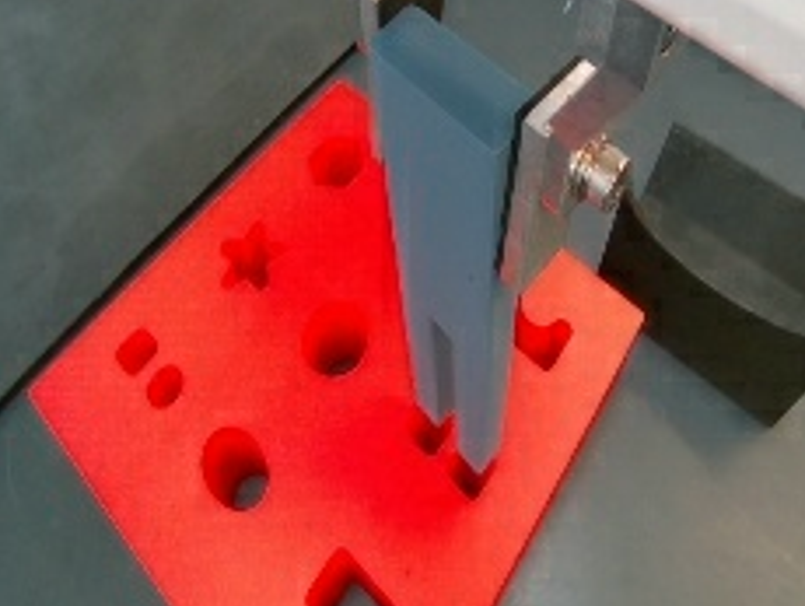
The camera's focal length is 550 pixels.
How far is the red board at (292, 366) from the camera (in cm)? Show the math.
True size ~ 22.5 cm
Edges: (171, 245), (505, 579)
Size in pixels = sqrt((505 - 171)**2 + (579 - 245)**2) = 472 px
Distance = focal length * true size / size in pixels = 550 * 22.5 / 472 = 26.2 cm
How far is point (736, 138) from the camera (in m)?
0.410
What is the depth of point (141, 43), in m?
0.359
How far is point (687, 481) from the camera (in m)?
0.301
